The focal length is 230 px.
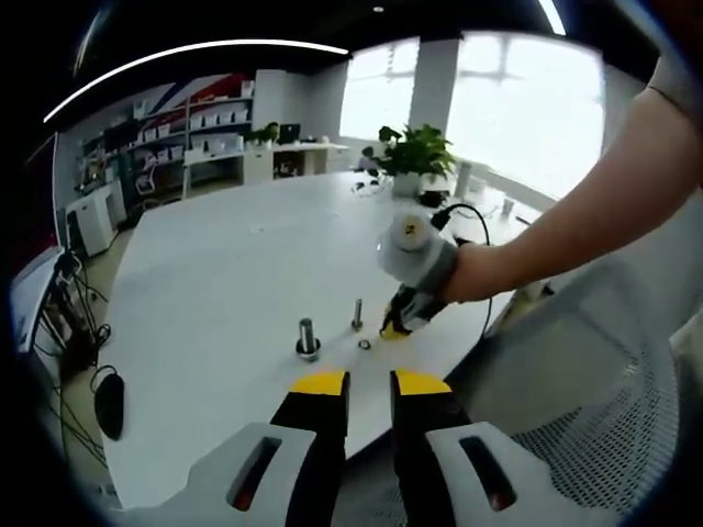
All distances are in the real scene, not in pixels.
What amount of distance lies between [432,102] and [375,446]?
3426 millimetres

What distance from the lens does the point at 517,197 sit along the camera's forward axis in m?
2.139

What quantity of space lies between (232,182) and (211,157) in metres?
1.710

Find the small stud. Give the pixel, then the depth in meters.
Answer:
(357, 314), 0.359 meters

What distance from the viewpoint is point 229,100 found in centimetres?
339.8

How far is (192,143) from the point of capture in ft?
11.306

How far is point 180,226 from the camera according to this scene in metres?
0.604

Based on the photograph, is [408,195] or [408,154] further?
[408,195]

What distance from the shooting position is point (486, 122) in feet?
6.892

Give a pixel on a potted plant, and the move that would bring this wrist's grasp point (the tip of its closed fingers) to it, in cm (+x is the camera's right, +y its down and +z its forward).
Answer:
[411,154], offset (19.9, -55.3, 80.5)

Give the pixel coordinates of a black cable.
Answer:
[487, 231]

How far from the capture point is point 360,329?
37.2cm

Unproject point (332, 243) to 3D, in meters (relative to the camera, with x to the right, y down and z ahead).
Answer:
(-0.090, -0.065, 0.603)

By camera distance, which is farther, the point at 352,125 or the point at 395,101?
the point at 352,125

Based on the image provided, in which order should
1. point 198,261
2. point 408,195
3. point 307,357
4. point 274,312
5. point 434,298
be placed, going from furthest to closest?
1. point 408,195
2. point 198,261
3. point 274,312
4. point 307,357
5. point 434,298

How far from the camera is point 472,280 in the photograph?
0.226m

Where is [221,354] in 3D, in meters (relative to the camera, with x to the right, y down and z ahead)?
(-0.220, 0.130, 0.285)

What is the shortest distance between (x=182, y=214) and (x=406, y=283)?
2.986 ft

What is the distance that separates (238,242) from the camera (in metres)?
0.558

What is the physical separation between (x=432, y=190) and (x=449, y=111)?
2.243 metres
